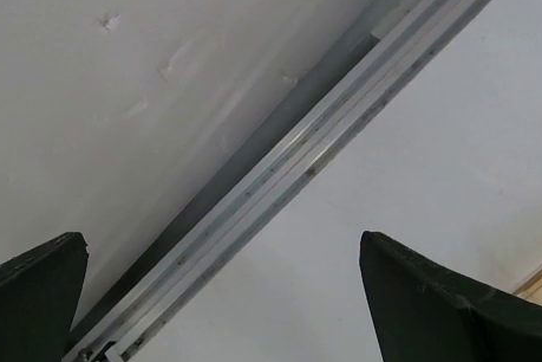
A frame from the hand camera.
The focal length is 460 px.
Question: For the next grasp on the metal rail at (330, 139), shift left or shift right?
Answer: Right

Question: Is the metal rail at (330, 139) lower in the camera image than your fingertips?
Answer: No

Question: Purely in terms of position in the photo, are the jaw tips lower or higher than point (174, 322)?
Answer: Higher

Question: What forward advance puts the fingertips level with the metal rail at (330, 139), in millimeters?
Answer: 185 millimeters

